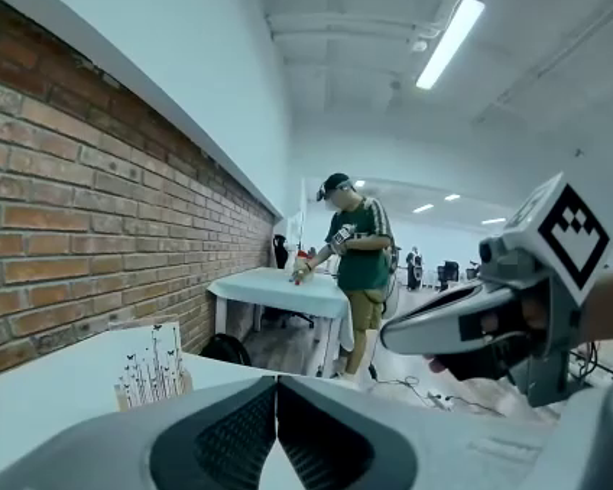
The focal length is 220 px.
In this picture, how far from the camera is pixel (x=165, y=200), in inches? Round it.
Maybe 30 inches.
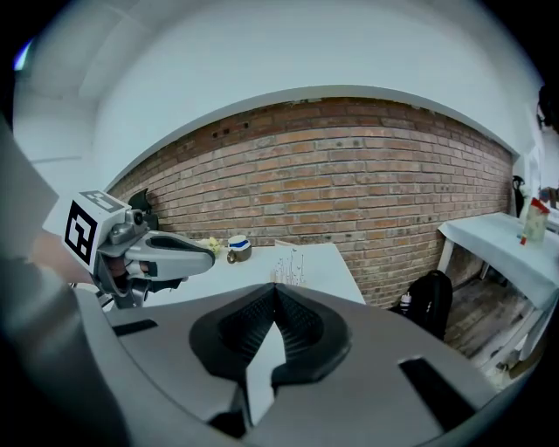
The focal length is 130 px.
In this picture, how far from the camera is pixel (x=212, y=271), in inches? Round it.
Maybe 18 inches.
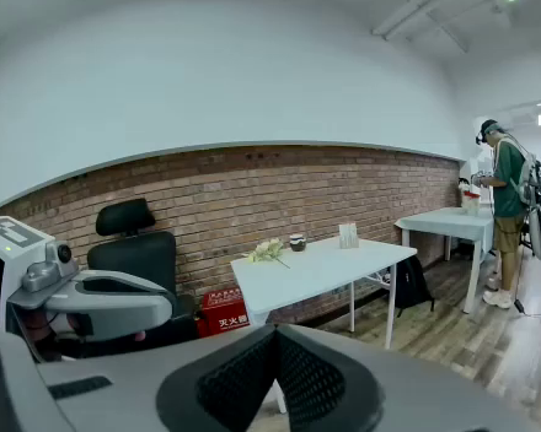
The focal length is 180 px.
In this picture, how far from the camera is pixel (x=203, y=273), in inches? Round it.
Maybe 44 inches.
